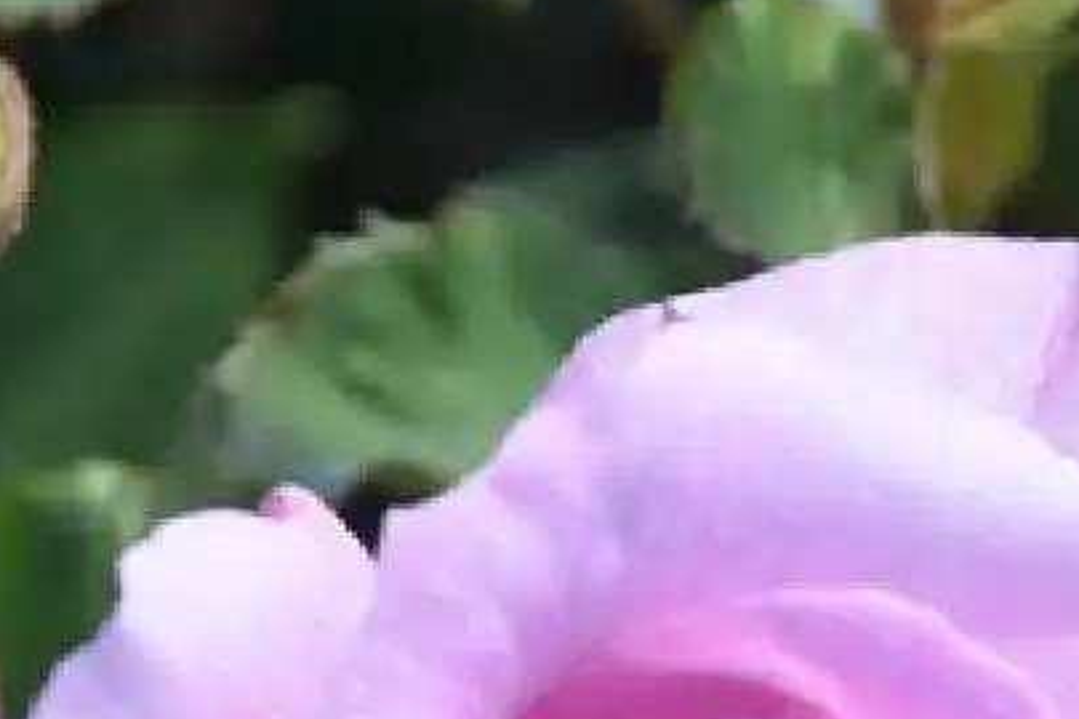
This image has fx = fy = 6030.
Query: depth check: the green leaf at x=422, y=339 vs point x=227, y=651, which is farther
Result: I think the green leaf at x=422, y=339.
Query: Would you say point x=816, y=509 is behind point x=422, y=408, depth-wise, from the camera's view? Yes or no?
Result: no
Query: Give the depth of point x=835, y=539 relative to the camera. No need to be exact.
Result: Around 0.26 meters.
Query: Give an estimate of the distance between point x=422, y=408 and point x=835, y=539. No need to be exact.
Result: 0.09 meters
